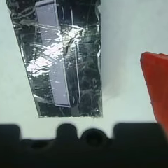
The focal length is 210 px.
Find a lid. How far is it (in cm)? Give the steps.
Position in the image: (58, 55)
Edge pixels: (17, 39), (101, 37)
Span in the image = sqrt((101 - 17)^2 + (39 - 37)^2) = 84 px
Real span ≈ 5.9 cm
Depth = focal length * real span / span in the image = 210 * 5.9 / 84 = 14.8 cm
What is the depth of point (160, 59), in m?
0.10
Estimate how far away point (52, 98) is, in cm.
18.1
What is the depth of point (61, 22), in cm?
13.8
